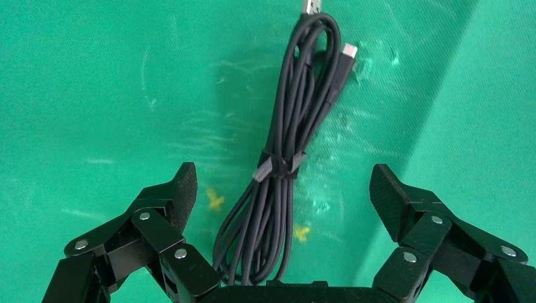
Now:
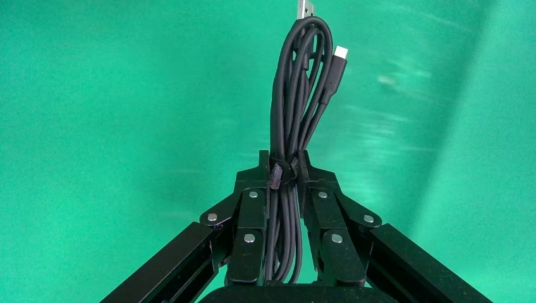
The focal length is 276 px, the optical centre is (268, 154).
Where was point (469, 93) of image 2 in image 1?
[446, 91]
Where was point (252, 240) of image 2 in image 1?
on the gripper
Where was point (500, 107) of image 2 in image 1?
[477, 111]
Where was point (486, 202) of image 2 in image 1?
hidden
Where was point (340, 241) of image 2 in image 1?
on the gripper
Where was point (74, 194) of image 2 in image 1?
out of view
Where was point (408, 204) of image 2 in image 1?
[365, 215]
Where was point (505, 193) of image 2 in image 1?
[470, 209]
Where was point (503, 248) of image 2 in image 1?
hidden
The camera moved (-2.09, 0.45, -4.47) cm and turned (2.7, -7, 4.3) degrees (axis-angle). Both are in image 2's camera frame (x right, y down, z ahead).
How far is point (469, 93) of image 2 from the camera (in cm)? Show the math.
Same point in image 1: (446, 91)
Lens distortion: small
Without the rotation = (446, 91) rotated by (-2.7, 7, -4.3) degrees = (490, 84)
Disparity in x = 490 - 469 = 21 px
Pixels from centre = 490 - 268 = 222 px
Depth = (focal length × move right - pixels from centre × move ahead) / disparity = (276 × (-2.09) - 222 × (-4.47)) / 21 = (-576.84 - (-992.34)) / 21 = 415.5 / 21 = 19.8 cm
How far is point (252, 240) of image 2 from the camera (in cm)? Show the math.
Same point in image 1: it moves with the camera, so can't triangulate
Estimated depth ≈ 9.5 cm
